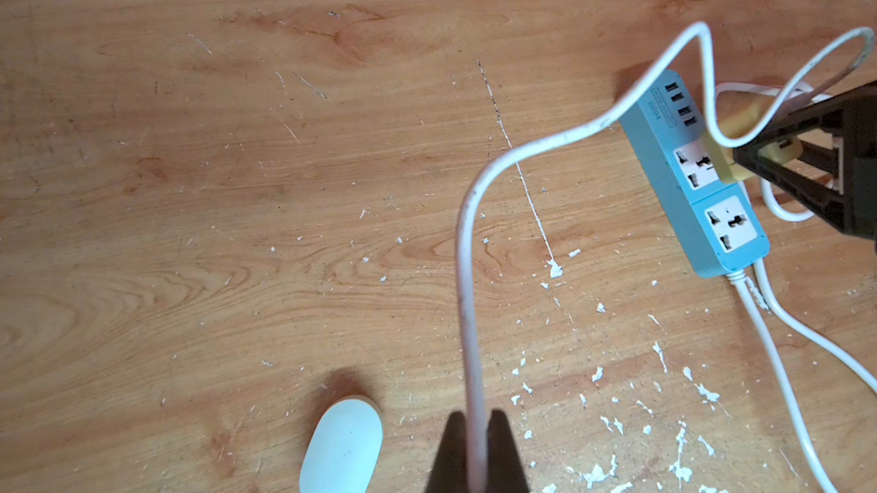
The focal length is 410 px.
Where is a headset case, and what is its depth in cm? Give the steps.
Location: (343, 457)
Edge pixels: (309, 444), (374, 469)
Size in the image = sqrt((374 - 309)^2 + (469 - 444)^2) = 70 px
Real size ≈ 4.1 cm
Distance from the camera = focal length * real size / size in the image = 410 * 4.1 / 70 = 24.0 cm
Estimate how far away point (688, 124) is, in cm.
33.1
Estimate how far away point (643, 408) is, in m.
0.298
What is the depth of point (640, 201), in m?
0.341
